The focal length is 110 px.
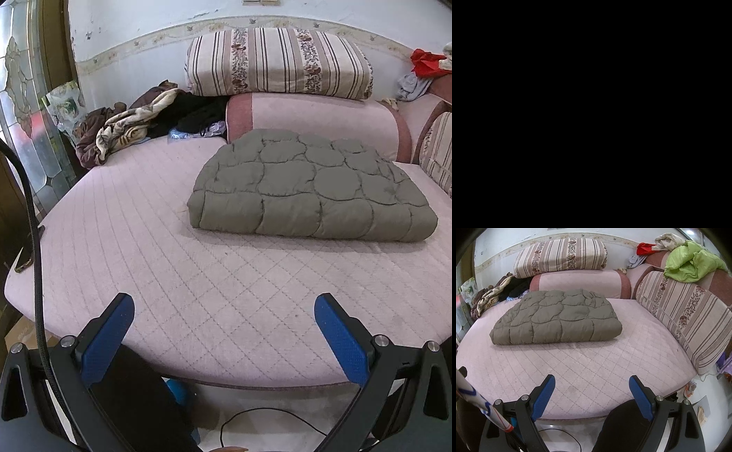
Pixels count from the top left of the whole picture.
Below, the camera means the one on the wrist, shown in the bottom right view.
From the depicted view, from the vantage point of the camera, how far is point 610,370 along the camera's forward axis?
0.305 metres

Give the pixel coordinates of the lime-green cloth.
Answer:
[692,265]

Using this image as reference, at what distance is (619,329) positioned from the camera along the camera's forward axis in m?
0.363

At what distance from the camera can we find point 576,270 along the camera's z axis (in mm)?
665

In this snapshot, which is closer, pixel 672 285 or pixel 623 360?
pixel 623 360

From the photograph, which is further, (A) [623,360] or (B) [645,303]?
(B) [645,303]

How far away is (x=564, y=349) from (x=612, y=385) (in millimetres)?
193

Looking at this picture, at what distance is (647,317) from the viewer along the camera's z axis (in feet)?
1.923

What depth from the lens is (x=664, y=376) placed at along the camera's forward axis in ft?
0.960

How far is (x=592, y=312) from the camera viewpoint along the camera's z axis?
38.0 centimetres

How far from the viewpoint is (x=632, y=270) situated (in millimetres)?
747

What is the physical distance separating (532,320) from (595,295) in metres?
0.340

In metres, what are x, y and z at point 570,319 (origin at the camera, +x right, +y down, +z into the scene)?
(-0.072, -0.088, 0.328)

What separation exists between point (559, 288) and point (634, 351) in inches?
26.08

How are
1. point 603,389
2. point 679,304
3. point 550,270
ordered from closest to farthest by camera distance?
point 603,389
point 679,304
point 550,270

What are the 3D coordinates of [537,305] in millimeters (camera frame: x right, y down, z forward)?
(-221, -165, 361)

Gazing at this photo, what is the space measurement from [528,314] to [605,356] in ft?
1.023

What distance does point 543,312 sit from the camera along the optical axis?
0.333 metres
